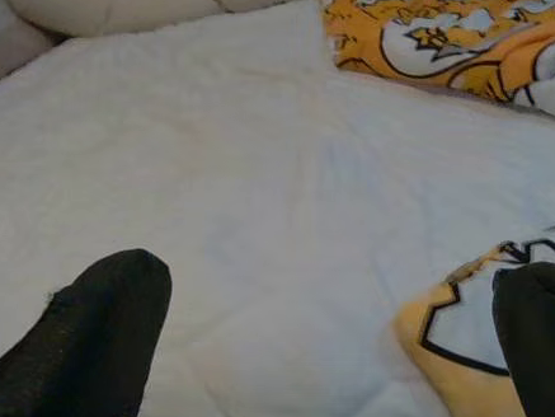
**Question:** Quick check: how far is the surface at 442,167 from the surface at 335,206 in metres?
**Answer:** ~0.119 m

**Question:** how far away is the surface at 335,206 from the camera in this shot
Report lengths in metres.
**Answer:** ~0.506 m

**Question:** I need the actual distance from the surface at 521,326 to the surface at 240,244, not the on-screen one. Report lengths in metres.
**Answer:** ~0.401 m

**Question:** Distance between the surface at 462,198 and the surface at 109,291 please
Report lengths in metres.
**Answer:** ~0.441 m

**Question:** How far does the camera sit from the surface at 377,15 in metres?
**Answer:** ~1.034 m

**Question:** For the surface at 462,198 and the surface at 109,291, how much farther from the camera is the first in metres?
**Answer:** ~0.396 m

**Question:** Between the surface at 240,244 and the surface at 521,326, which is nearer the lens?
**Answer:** the surface at 521,326

